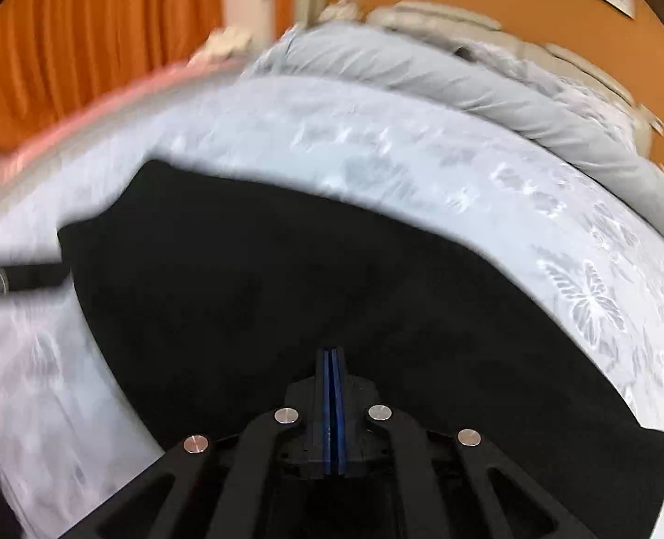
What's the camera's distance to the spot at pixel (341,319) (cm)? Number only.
16.4
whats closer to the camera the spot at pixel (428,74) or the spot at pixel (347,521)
spot at pixel (347,521)
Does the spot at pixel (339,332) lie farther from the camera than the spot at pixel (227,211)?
No
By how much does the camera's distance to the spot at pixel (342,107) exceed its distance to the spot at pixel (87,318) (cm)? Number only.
36.8
